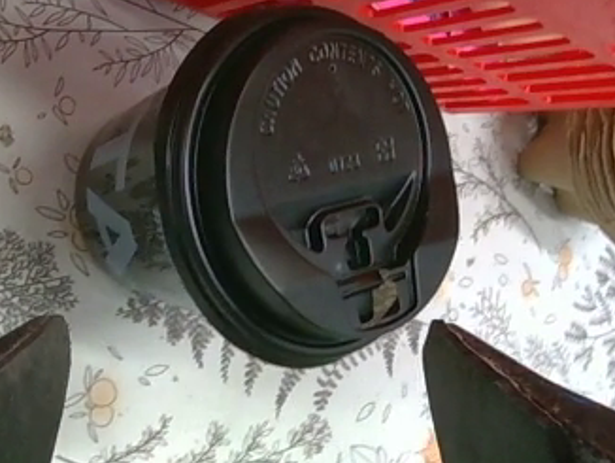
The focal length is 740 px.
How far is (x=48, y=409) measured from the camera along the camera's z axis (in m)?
0.135

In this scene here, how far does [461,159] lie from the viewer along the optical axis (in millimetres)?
379

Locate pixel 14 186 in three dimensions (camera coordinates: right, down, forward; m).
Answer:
(-0.093, -0.014, 0.229)

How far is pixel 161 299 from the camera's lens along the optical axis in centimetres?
25.3

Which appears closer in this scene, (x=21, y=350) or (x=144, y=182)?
(x=21, y=350)

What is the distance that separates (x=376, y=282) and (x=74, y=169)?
0.383ft

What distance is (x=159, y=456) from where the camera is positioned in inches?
10.25

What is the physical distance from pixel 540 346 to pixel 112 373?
0.855ft

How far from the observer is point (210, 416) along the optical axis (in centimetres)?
27.5

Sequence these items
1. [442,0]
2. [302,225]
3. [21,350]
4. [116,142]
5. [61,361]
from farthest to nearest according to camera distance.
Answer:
1. [442,0]
2. [116,142]
3. [302,225]
4. [61,361]
5. [21,350]

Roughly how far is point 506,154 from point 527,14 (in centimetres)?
18.5

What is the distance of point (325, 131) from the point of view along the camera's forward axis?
0.584 ft

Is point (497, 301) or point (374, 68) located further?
point (497, 301)

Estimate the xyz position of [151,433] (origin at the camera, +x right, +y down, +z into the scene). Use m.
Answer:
(-0.056, 0.072, 0.259)

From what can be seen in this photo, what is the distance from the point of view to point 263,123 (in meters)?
0.165

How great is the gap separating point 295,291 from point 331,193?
0.087 feet

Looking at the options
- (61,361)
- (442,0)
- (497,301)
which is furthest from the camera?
(497,301)

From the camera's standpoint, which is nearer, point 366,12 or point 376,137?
point 376,137

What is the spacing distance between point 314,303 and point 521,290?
0.266m

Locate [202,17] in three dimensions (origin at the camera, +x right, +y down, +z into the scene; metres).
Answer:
(-0.040, -0.080, 0.279)

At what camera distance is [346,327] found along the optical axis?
0.177 metres

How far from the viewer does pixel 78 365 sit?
0.792 ft

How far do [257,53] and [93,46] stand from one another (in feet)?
0.346
